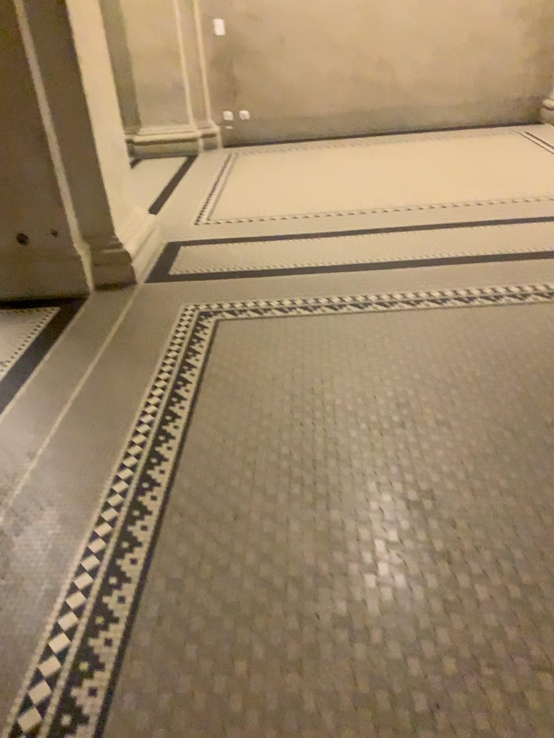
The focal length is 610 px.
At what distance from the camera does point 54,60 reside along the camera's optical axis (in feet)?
9.87

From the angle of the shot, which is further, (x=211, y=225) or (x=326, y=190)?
(x=326, y=190)

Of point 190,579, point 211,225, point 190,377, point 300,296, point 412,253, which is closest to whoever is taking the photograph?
point 190,579

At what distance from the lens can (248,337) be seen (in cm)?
277

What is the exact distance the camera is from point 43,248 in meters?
3.33

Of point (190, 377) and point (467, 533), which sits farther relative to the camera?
point (190, 377)

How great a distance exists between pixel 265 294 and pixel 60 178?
1.24 metres

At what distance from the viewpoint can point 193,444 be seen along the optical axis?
2.12m

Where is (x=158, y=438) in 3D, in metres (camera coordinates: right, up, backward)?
(-0.41, -0.27, -2.16)

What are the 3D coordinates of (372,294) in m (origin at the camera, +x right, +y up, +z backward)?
(0.49, 0.34, -3.09)

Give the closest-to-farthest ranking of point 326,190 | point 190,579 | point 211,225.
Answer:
1. point 190,579
2. point 211,225
3. point 326,190

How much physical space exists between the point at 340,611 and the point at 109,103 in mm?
3087

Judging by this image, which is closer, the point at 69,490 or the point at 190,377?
the point at 69,490

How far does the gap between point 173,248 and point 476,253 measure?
1.86 metres

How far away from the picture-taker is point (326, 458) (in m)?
2.01

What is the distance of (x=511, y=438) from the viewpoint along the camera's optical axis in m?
2.02

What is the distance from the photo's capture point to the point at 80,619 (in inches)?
60.3

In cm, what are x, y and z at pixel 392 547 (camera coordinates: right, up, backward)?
(32, -51, -166)

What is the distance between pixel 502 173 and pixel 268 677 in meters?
4.47

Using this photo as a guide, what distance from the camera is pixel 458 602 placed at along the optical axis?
1493mm

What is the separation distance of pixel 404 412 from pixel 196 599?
1.02 m

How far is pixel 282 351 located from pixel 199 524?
3.39 ft

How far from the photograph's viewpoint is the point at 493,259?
338cm
